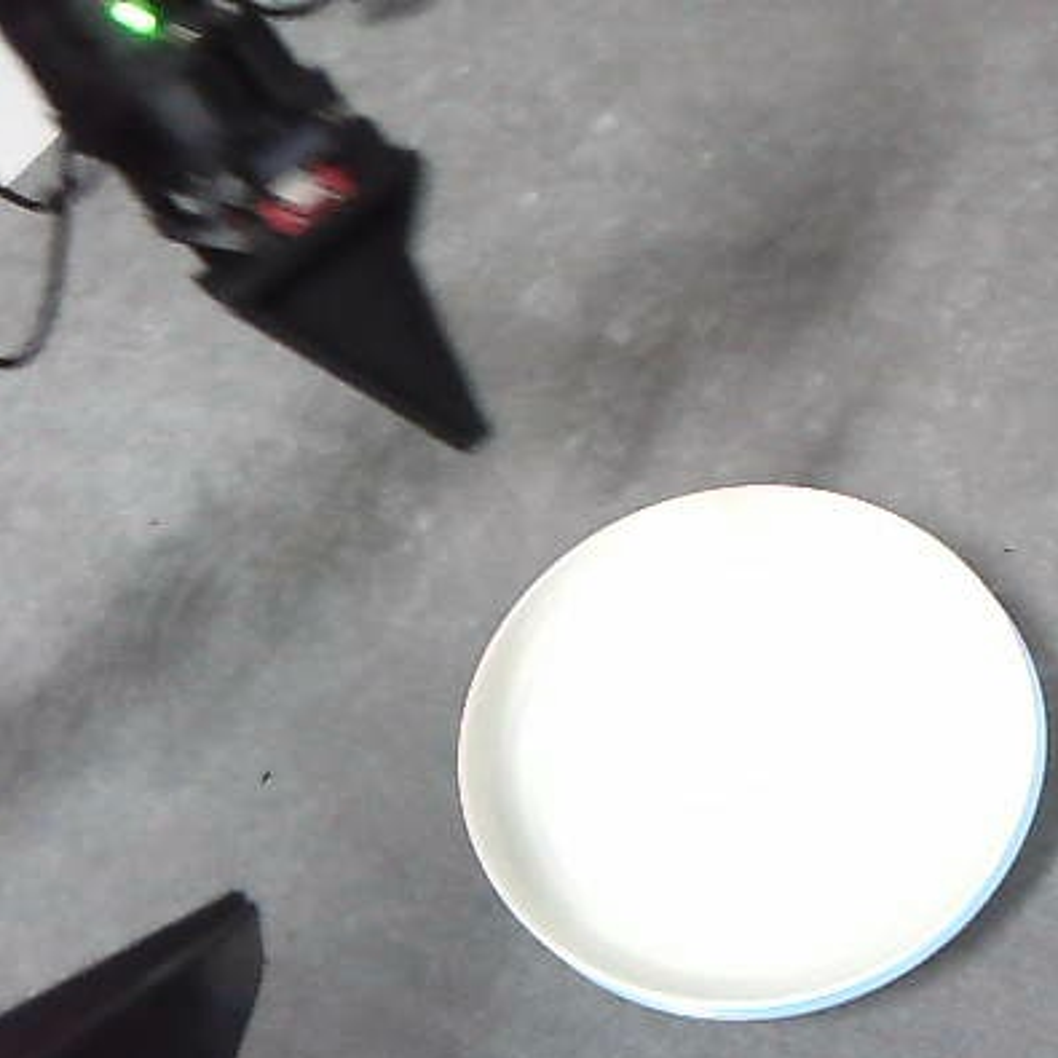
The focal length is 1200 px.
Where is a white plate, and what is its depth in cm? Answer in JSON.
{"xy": [751, 748], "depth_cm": 44.5}
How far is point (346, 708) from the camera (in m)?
0.503
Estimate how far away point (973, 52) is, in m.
0.647
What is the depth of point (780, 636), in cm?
46.7
